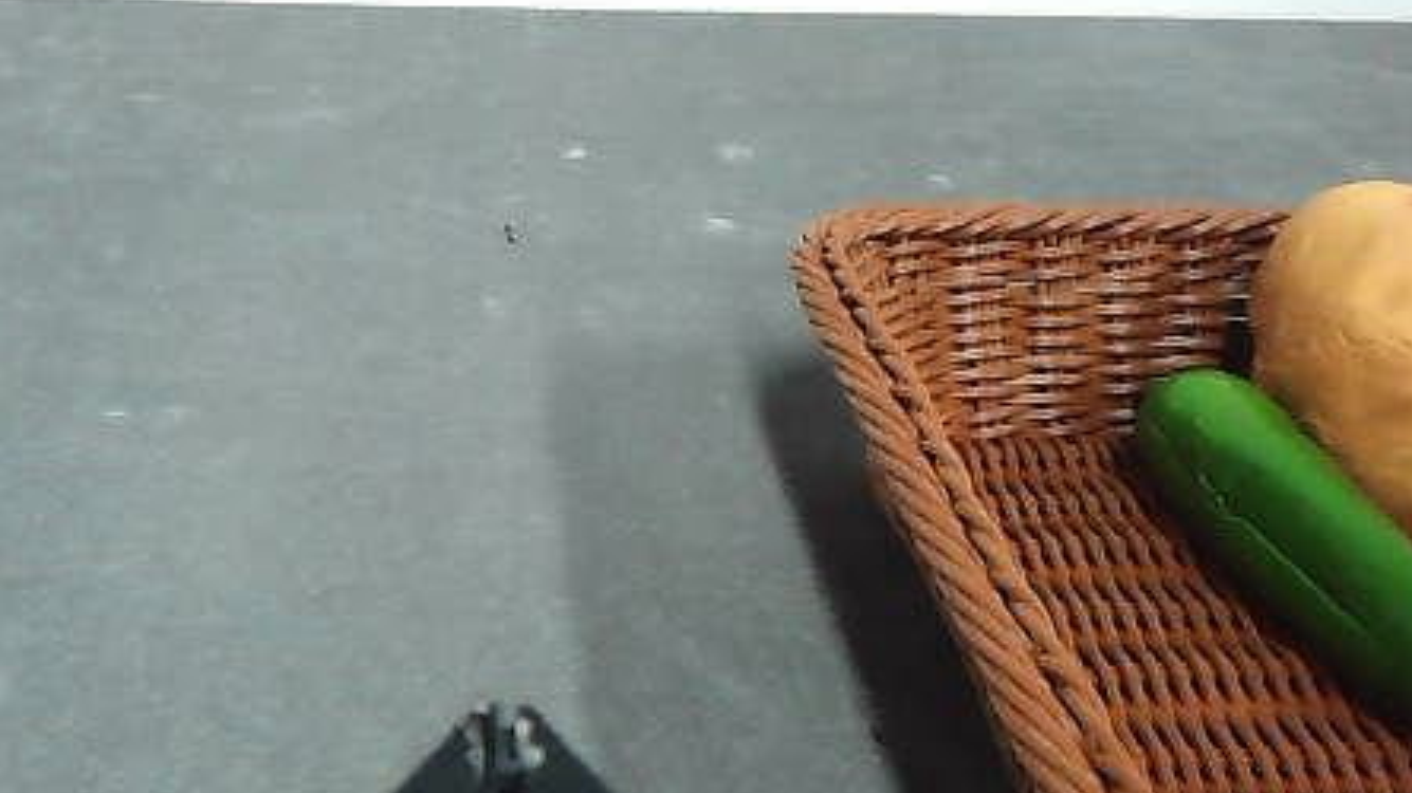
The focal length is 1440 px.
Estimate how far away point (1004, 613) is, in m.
0.239
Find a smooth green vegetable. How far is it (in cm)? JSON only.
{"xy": [1258, 493], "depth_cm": 31.5}
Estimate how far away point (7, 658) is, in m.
0.317
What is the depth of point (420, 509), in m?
0.370
